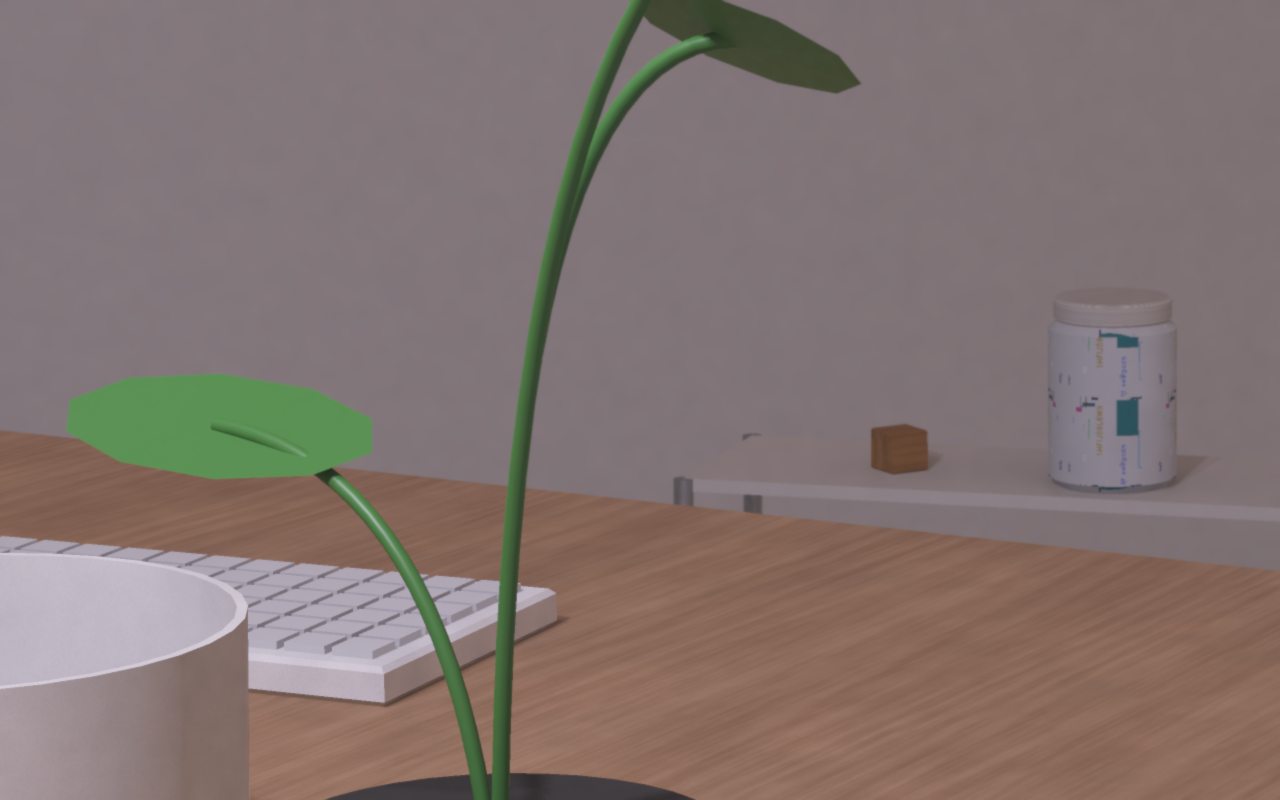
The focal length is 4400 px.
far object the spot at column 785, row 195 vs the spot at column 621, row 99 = the spot at column 785, row 195
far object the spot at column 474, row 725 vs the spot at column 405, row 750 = the spot at column 405, row 750
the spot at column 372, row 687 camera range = 1.49 m
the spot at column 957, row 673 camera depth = 1.53 m
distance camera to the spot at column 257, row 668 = 1.51 m
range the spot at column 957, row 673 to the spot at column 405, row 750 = 0.21 m
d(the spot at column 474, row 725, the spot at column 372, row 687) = 0.50 m
